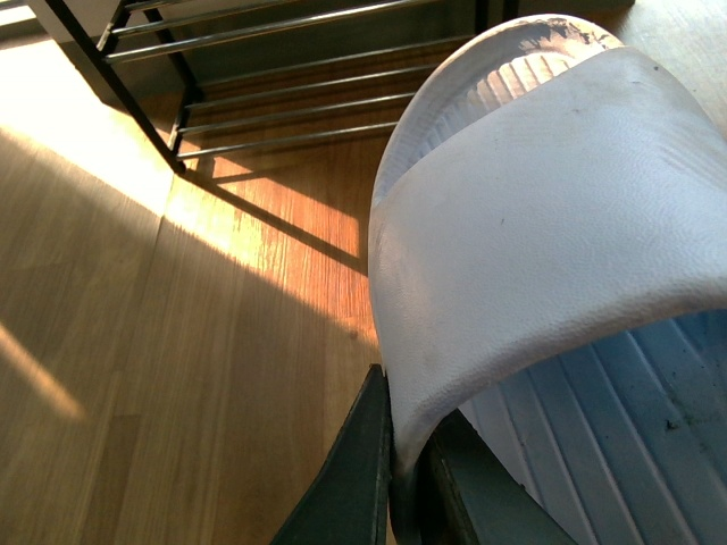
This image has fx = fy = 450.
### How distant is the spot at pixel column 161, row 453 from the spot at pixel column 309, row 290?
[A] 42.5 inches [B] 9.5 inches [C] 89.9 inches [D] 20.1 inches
B

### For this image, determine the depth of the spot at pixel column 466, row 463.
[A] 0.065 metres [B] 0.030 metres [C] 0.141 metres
A

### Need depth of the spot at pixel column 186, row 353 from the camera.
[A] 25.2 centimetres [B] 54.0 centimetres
B

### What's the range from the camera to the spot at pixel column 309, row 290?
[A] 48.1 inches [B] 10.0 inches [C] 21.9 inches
C

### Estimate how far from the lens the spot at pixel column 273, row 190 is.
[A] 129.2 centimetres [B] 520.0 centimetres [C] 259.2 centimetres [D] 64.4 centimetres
D

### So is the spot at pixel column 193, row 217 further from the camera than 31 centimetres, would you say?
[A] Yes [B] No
A

